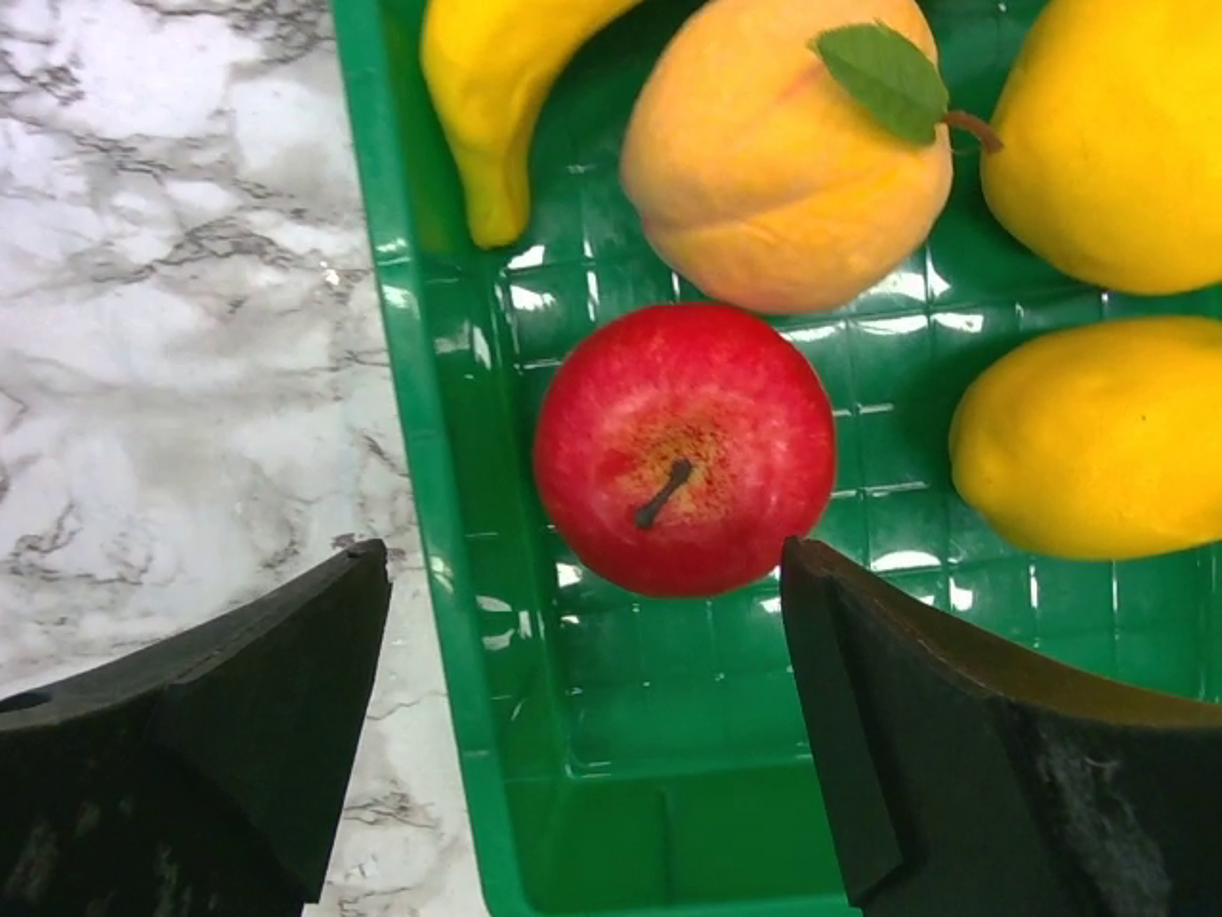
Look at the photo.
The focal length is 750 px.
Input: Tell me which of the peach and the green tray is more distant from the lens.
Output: the green tray
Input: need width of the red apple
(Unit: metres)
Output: Looks like 0.070 m.
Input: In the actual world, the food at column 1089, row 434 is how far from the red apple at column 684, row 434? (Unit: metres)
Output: Best guess: 0.094 m.
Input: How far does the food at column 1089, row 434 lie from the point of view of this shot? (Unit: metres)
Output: 0.171 m, roughly.
